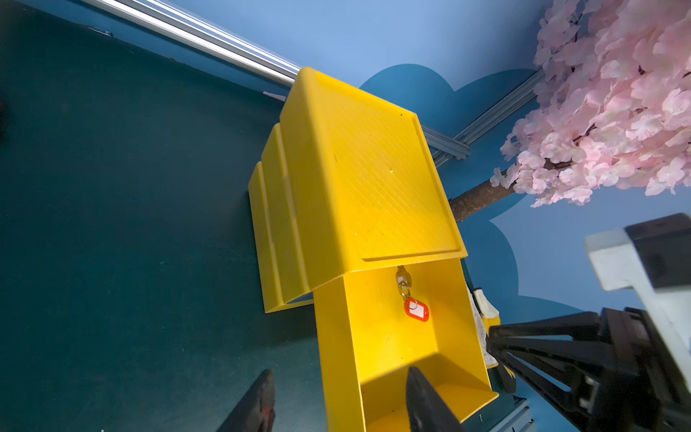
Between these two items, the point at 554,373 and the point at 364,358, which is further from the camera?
the point at 364,358

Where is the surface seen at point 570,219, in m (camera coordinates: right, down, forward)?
(0.542, -0.024, 0.568)

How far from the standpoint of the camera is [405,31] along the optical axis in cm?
45.1

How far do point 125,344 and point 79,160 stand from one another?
216 millimetres

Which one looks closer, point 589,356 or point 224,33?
point 589,356

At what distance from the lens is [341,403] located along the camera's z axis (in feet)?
0.648

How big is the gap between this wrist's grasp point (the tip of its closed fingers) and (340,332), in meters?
0.107

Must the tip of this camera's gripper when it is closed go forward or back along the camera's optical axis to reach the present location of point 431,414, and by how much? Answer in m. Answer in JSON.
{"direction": "back", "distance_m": 0.028}

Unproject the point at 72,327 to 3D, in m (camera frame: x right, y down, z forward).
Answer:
(-0.275, 0.093, 0.246)

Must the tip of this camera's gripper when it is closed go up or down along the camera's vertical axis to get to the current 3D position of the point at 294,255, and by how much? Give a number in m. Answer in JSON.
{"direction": "up", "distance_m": 0.024}

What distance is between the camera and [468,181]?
0.758 metres

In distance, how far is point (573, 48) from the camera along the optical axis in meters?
0.427

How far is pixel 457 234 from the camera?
290mm

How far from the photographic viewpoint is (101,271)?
0.890ft

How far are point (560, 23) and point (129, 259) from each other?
30.06 inches

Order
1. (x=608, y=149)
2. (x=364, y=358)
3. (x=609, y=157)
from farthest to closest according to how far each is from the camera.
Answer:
(x=609, y=157) → (x=608, y=149) → (x=364, y=358)

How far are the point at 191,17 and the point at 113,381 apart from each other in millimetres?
462

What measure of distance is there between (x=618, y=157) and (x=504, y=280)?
1.233 feet

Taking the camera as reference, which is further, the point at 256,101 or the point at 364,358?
the point at 256,101

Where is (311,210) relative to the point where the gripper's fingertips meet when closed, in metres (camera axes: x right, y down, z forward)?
(-0.028, -0.067, 0.132)

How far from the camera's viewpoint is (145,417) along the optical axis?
9.93 inches

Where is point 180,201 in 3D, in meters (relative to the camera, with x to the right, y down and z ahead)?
(-0.226, -0.037, 0.339)

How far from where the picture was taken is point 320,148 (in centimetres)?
21.6

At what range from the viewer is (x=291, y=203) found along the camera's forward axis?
0.263m

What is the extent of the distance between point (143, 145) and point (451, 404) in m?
0.495

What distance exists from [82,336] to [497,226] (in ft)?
2.771

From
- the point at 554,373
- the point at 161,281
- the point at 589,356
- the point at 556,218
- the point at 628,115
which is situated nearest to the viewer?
the point at 589,356
